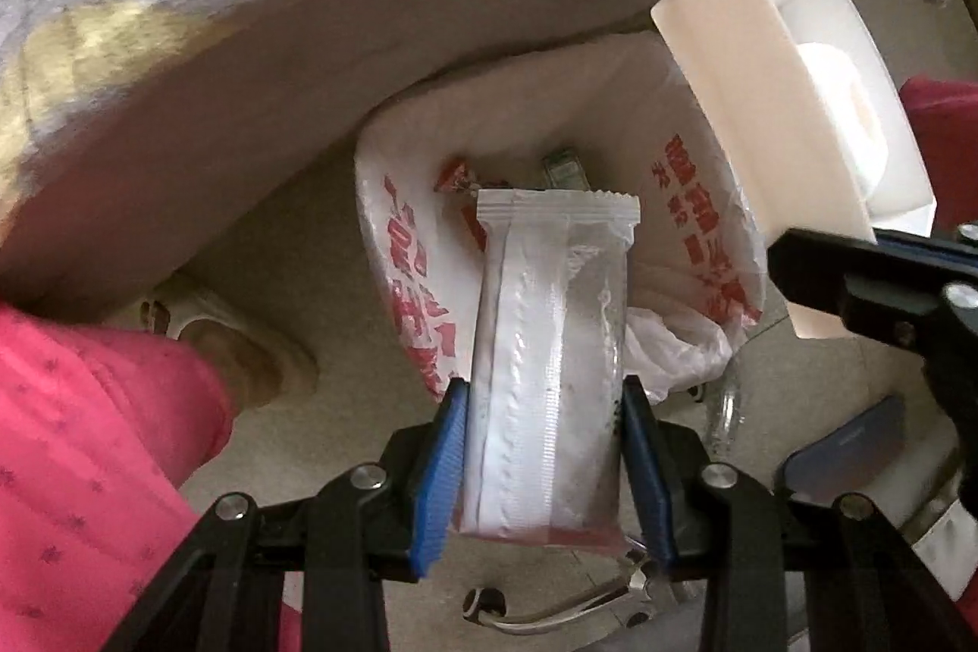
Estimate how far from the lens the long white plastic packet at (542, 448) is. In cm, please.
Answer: 10.6 cm
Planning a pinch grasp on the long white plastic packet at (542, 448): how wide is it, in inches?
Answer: 1.5 in
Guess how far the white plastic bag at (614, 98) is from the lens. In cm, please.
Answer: 33.1 cm
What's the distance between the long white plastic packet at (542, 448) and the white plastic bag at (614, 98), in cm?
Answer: 28.9 cm
